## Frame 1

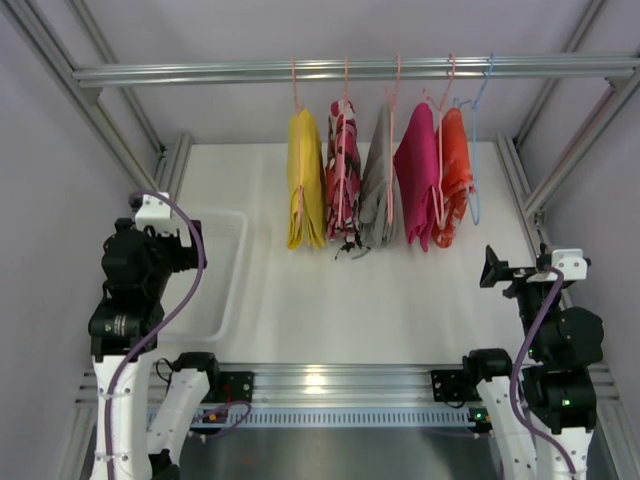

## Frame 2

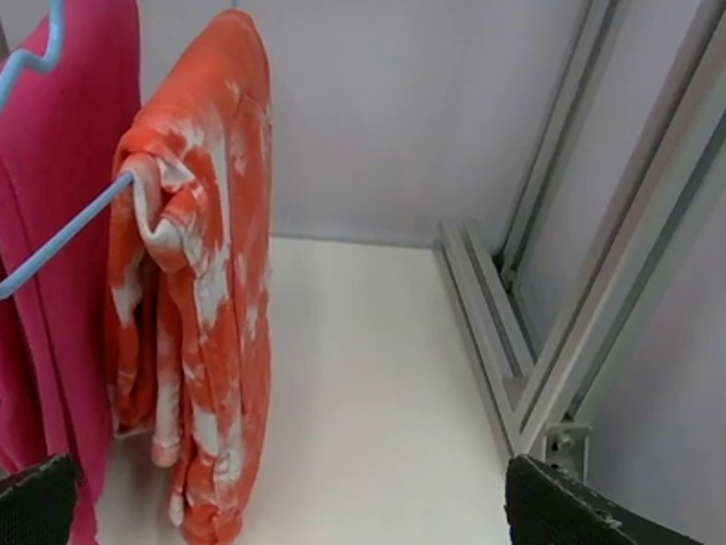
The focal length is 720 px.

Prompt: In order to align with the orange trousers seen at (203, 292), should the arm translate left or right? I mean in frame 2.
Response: left

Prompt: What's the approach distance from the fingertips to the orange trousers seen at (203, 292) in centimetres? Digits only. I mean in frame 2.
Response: 15.2

